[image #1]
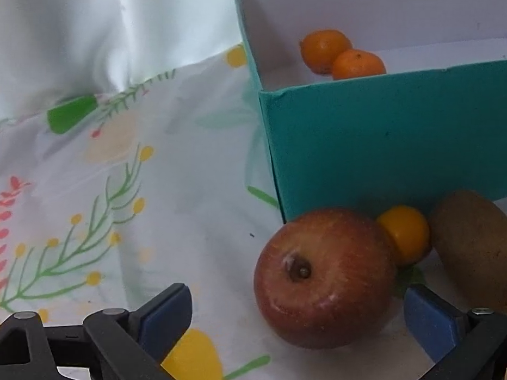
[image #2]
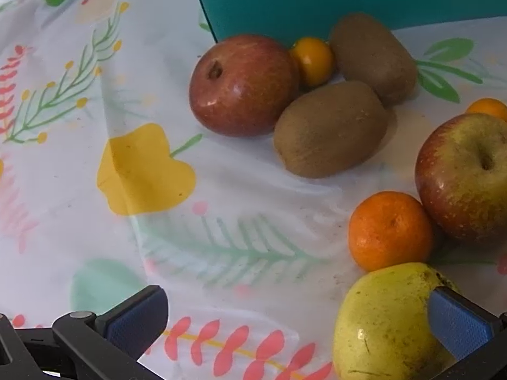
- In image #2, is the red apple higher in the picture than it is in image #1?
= yes
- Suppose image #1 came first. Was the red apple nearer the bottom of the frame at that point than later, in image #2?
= yes
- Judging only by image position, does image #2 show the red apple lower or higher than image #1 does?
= higher
